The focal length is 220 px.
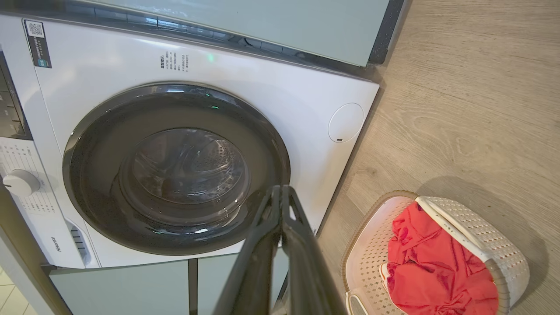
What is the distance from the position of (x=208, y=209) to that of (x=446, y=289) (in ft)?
1.816

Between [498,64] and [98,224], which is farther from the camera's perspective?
[98,224]

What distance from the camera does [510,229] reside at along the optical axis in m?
0.327

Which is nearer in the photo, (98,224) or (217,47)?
(217,47)

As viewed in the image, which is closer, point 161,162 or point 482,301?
point 482,301

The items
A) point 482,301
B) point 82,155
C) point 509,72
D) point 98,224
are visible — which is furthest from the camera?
point 98,224

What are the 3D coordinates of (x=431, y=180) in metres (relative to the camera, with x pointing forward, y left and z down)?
(0.450, -0.327, 0.051)

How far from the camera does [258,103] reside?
475 millimetres

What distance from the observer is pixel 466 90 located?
395 millimetres

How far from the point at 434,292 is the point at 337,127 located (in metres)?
0.400

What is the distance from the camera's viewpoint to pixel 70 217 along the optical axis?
47.8 cm

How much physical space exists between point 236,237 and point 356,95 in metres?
0.517

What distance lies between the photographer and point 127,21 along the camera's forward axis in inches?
14.18

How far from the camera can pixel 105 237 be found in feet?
1.745

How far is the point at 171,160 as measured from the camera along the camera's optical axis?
508 mm

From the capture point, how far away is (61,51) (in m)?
0.334

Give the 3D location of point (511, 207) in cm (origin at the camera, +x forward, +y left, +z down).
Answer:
(32.8, -37.9, 8.3)

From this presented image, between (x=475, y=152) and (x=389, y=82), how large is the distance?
0.892ft

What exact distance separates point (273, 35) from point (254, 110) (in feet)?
0.513

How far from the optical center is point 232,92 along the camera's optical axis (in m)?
0.446

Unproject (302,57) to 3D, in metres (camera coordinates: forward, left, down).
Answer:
(0.483, -0.055, -0.224)

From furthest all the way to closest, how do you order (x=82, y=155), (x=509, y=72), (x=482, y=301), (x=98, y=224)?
(x=98, y=224) → (x=82, y=155) → (x=509, y=72) → (x=482, y=301)
